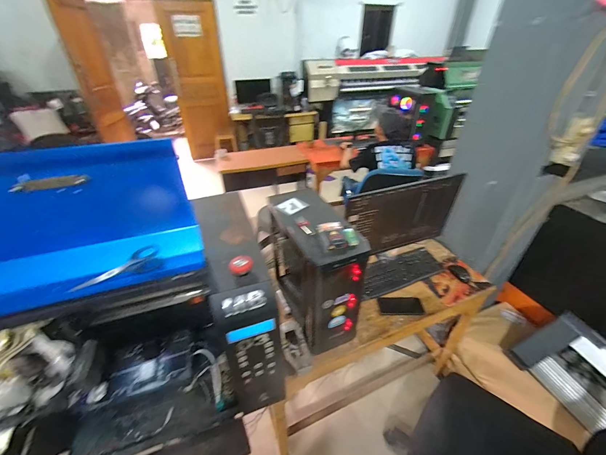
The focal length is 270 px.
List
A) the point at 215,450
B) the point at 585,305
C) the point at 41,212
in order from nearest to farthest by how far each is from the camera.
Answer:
the point at 41,212 → the point at 215,450 → the point at 585,305

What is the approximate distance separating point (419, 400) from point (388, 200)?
114.5 cm

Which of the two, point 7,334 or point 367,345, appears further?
point 367,345

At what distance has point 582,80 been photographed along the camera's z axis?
848mm

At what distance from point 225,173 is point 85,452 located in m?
2.067

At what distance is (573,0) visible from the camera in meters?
0.767

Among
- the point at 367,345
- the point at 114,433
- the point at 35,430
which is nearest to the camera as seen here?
the point at 35,430

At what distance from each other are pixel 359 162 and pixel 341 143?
1.542 ft

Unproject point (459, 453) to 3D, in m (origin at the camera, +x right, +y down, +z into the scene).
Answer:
(0.631, 0.908, 1.080)

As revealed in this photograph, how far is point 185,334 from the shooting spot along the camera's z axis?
30.20 inches

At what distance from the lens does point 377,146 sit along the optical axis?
200.8 centimetres

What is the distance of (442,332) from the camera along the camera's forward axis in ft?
5.277

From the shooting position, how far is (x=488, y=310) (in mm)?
1578

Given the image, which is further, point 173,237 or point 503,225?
point 503,225

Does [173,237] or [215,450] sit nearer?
[173,237]

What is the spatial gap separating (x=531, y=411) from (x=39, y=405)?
5.706 ft

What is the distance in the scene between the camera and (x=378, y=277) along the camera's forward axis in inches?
45.70

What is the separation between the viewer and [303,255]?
0.743m

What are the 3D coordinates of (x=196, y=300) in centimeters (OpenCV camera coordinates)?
(-30.7, 21.0, 77.4)

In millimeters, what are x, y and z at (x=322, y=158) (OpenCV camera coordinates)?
(163, -576, 2244)

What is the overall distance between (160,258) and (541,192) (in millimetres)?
1351

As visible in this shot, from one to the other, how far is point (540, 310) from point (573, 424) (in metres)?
0.584

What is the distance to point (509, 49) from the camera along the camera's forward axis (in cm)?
94.6
